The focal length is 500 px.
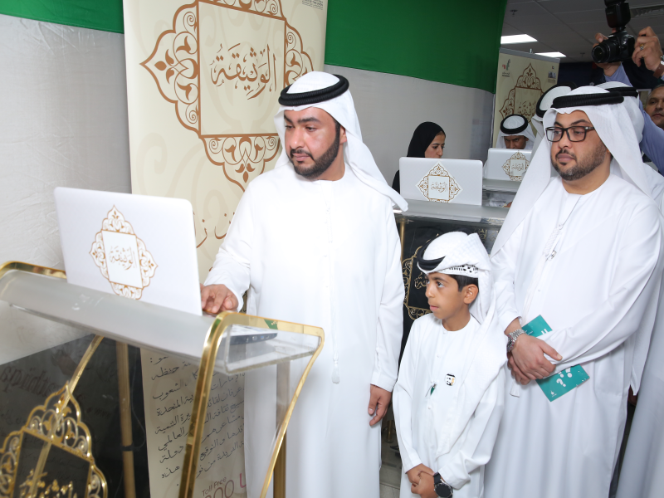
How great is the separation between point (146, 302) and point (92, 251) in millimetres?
171

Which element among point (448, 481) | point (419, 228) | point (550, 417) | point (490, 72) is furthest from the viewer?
point (490, 72)

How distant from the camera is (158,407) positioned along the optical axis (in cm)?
121

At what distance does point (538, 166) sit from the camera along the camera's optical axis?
6.49 ft

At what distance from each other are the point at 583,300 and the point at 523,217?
0.39 metres

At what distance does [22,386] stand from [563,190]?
185cm

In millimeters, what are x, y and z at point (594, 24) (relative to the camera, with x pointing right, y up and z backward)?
(4516, 3859, -8547)

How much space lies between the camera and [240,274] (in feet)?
5.59

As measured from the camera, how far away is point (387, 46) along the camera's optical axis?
12.7 ft

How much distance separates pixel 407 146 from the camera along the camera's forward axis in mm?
4363

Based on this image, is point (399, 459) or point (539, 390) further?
point (399, 459)

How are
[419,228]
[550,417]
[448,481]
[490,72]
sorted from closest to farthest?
1. [448,481]
2. [550,417]
3. [419,228]
4. [490,72]

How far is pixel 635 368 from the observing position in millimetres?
1933

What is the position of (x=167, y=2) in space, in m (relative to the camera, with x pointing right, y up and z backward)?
(-0.57, 0.85, -1.72)

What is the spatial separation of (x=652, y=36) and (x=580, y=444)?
6.10ft

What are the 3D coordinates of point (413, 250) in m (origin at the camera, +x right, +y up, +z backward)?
(0.37, -0.01, -2.24)

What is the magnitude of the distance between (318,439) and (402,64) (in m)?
3.28

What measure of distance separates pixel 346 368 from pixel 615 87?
1416 mm

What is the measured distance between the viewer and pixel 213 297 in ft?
4.29

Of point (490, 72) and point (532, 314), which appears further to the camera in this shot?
point (490, 72)

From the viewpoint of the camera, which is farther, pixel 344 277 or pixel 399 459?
pixel 399 459

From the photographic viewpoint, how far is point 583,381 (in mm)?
1747

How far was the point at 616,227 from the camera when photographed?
5.69ft
